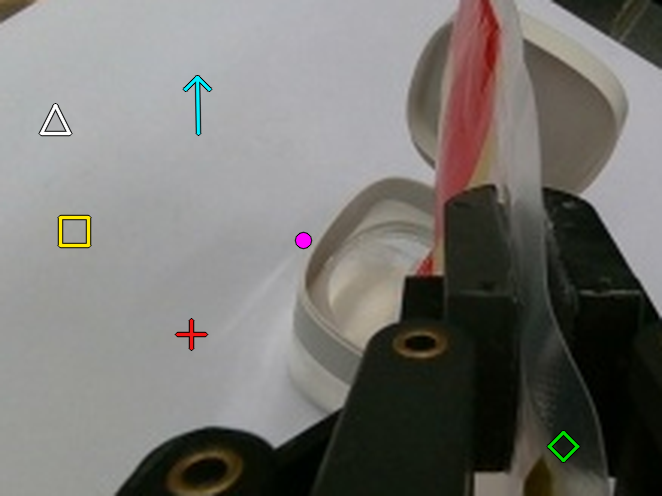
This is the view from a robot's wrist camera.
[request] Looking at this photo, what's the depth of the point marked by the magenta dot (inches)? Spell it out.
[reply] Fourteen inches
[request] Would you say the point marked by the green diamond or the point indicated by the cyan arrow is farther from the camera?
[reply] The point indicated by the cyan arrow
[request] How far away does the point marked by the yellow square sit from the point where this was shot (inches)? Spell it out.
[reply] Fourteen inches
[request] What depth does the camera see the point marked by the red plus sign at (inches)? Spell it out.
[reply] Thirteen inches
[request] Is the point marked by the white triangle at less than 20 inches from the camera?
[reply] Yes
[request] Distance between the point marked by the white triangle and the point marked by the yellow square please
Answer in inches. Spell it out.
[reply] Three inches
